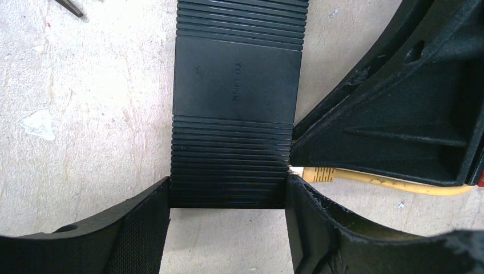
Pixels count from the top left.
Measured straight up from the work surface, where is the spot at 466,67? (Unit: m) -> about 0.074 m
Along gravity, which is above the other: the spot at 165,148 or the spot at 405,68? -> the spot at 405,68
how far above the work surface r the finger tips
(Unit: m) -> about 0.015 m
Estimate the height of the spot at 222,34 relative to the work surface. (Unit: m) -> about 0.025 m
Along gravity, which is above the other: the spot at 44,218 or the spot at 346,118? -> the spot at 346,118
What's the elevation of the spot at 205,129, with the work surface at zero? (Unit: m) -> about 0.026 m
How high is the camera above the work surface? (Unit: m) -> about 0.155 m
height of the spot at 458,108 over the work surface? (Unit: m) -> about 0.070 m
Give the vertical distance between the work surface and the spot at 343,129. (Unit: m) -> about 0.043 m
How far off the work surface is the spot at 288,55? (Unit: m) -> about 0.027 m
